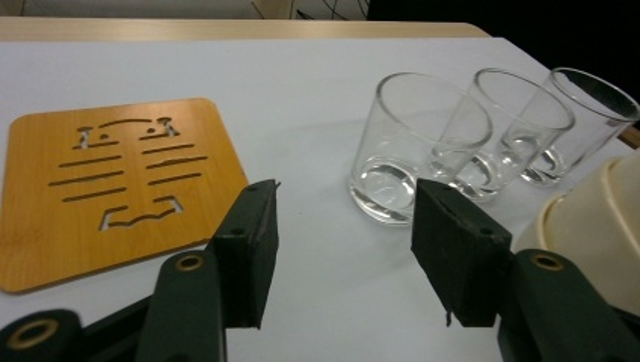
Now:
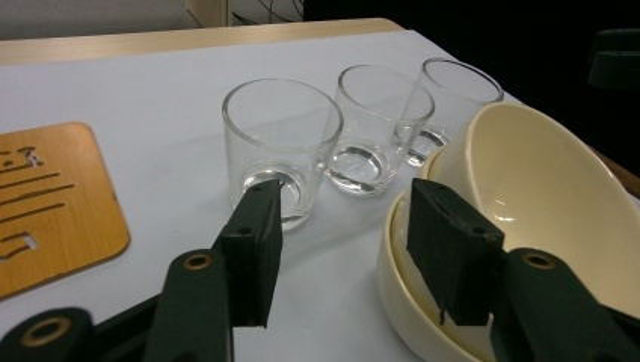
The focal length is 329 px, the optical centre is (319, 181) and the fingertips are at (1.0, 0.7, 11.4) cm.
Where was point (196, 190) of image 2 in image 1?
[314, 176]
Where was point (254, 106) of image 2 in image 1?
[405, 96]
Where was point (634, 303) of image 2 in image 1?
out of view
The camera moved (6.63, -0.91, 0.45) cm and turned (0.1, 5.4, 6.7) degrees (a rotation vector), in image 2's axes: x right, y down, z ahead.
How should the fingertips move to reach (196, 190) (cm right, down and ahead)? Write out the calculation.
In image 1: (314, 176)
Lens distortion: small
Without the rotation = (314, 176) rotated by (-0.1, -5.4, -6.7) degrees = (282, 179)
Disparity in x = 282 − 196 = 86 px
Pixels from centre = 282 − 319 = -37 px
Depth = (focal length × move right − pixels from centre × move ahead) ÷ disparity = (329 × 6.63 − (-37) × 0.45) ÷ 86 = (2181.27 − (-16.65)) ÷ 86 = 2197.92 ÷ 86 = 25.6 cm
Right of the camera = (x − centre x) × depth ÷ focal length = (196 − 319) × 25.6 ÷ 329 = -9.6 cm
Down from the camera = (y − centre y) × depth ÷ focal length = (190 − 181) × 25.6 ÷ 329 = 0.7 cm
Offset = (right, down, depth) − fingertips = (-9.6, 0.7, 25.6) − (1.0, 0.7, 11.4) = (-10.6, 0.0, 14.2) cm
If I closed now, would that point be between the fingertips? no
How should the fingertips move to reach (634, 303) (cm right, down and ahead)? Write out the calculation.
In image 1: out of view, so can't triangulate
Estimated depth ≈ 15.7 cm
Right of the camera ≈ 15.2 cm
Down from the camera ≈ 5.9 cm
Offset = (right, down, depth) − fingertips = (15.2, 5.9, 15.7) − (1.0, 0.7, 11.4) = (14.2, 5.2, 4.3) cm
If I closed now, would that point be between the fingertips? no
